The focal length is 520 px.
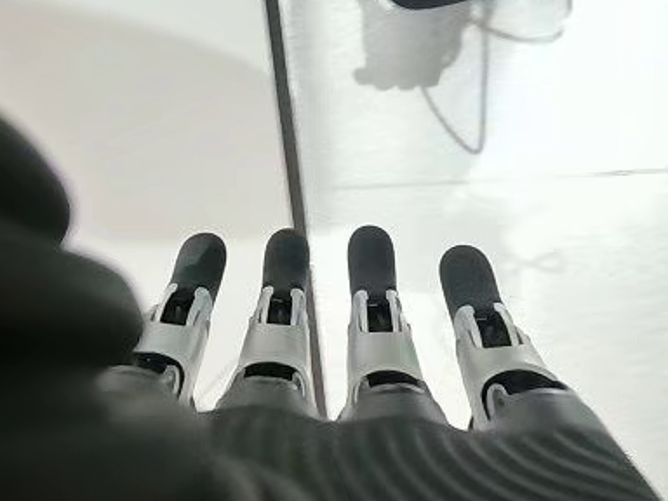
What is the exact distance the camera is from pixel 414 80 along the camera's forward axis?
0.516 m

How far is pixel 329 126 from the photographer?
550mm

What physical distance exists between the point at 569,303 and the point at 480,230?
0.362 feet

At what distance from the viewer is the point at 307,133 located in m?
0.558

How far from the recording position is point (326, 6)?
519 millimetres

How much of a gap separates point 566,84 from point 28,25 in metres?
0.429

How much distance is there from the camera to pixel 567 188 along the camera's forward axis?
19.85 inches

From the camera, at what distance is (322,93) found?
0.542 meters

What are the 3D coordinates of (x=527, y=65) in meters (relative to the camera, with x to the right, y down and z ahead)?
(0.173, -0.167, 0.487)

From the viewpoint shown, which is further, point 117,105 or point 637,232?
point 637,232

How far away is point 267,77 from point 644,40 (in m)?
0.319

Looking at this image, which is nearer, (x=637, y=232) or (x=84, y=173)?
(x=84, y=173)

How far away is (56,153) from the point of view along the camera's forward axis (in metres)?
0.255

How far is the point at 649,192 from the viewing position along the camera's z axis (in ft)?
1.592

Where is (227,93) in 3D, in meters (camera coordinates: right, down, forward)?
(-0.085, -0.125, 0.405)

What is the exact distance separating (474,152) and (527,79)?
0.254ft

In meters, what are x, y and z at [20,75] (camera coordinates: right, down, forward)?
(-0.152, -0.085, 0.238)

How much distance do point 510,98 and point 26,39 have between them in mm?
405

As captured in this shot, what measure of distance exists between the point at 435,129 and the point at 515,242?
0.137 m

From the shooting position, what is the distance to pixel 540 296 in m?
0.538

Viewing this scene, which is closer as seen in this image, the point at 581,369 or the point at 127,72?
the point at 127,72
